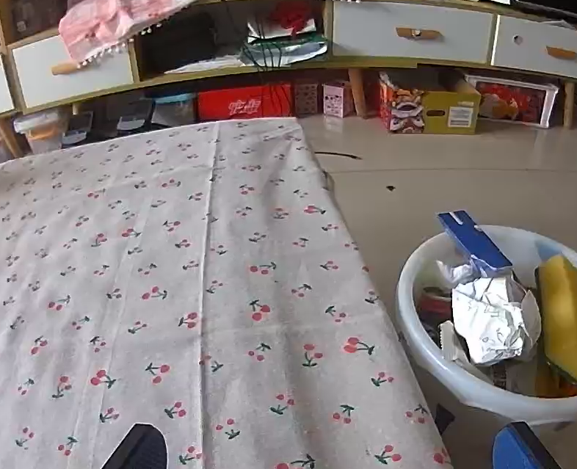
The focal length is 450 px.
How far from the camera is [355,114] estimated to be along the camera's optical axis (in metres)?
1.372

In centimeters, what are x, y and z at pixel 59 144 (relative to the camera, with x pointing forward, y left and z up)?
(128.3, 71.9, 30.5)

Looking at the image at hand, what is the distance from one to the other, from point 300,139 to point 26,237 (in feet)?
1.012

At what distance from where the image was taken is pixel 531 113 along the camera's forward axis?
1337mm

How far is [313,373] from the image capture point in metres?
0.249

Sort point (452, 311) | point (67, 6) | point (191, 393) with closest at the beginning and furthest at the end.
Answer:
point (191, 393), point (452, 311), point (67, 6)

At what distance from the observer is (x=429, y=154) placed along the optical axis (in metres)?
1.156

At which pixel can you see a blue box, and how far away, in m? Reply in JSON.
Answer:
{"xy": [476, 237], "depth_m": 0.281}

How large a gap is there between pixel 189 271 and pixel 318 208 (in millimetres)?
127

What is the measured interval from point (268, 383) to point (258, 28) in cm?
118.4

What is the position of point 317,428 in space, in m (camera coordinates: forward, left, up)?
(0.216, -0.014, -0.099)

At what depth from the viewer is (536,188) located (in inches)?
40.14

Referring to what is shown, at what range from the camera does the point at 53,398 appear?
23.6 cm

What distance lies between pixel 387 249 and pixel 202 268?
0.570m

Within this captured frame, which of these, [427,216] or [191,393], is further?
[427,216]

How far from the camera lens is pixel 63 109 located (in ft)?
4.071

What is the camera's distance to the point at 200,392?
9.26 inches

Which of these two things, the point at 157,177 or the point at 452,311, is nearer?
the point at 452,311

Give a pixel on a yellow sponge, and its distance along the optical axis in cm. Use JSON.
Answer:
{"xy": [575, 321], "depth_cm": 25.4}
